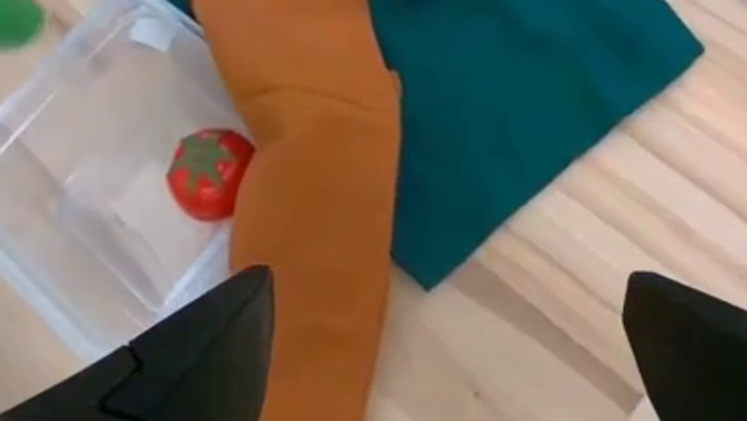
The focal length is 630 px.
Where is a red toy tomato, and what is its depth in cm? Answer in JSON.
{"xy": [213, 153], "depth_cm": 35.2}
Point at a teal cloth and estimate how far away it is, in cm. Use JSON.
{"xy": [535, 49], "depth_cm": 39.3}
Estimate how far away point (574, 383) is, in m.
0.342
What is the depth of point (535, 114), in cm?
38.3
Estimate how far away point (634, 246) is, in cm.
35.8
